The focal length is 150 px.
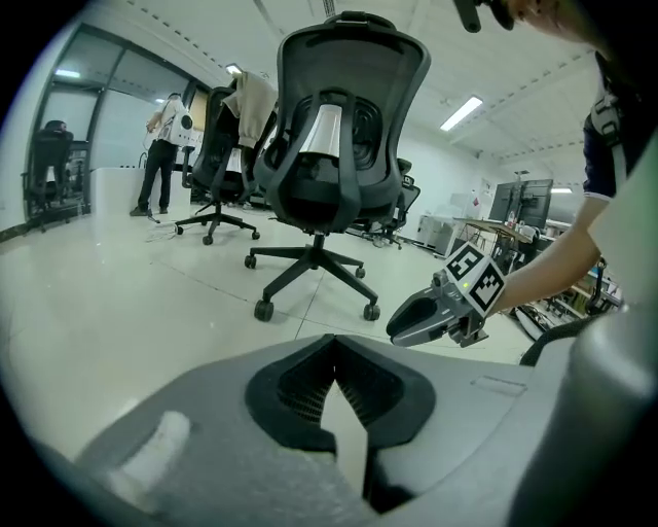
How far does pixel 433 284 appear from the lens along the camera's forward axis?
9.70 inches

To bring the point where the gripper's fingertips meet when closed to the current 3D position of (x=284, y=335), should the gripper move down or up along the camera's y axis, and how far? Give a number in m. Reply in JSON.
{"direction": "down", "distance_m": 0.165}

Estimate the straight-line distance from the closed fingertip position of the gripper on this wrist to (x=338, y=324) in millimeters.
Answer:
432

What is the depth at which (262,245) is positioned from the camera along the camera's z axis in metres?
1.088

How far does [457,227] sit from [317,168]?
3.059 metres

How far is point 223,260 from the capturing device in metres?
0.723

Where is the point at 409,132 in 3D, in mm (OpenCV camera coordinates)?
(1748, -2794, 2609)

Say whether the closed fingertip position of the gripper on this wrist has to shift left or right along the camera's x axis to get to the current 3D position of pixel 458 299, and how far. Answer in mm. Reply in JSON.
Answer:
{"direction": "right", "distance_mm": 181}

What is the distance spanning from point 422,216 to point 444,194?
2.533ft

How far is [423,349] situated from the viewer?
44.6 centimetres

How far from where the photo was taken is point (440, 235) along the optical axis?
3065 mm

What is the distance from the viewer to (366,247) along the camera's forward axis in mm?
1887

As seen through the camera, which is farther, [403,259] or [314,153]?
[403,259]

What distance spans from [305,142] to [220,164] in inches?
31.09

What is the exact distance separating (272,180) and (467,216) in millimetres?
3675

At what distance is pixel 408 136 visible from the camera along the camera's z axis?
8.669 ft

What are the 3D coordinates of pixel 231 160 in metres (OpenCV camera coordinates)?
(-0.605, -0.616, 0.768)

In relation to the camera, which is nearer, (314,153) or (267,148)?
(314,153)

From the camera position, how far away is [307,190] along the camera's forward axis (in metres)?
0.385

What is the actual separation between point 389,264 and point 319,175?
122.2 centimetres

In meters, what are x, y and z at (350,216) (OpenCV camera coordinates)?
(0.053, -0.113, 0.398)

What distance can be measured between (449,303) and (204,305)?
64.1 centimetres

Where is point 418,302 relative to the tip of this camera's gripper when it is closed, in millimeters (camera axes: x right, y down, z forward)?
(153, 23, 143)

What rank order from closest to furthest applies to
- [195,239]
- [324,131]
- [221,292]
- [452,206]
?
[324,131], [221,292], [195,239], [452,206]

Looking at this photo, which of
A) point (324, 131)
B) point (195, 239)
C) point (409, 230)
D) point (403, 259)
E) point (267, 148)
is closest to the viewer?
point (324, 131)

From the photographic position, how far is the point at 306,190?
384 mm

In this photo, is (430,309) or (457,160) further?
(457,160)
